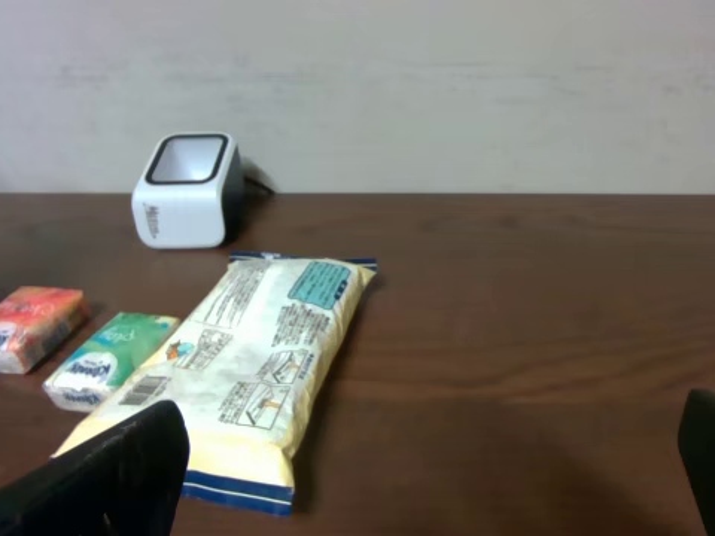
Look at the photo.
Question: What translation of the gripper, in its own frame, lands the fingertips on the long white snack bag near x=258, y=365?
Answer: 101 mm to the left, 105 mm down and 168 mm forward

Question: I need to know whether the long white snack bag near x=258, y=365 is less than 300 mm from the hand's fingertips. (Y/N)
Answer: Y

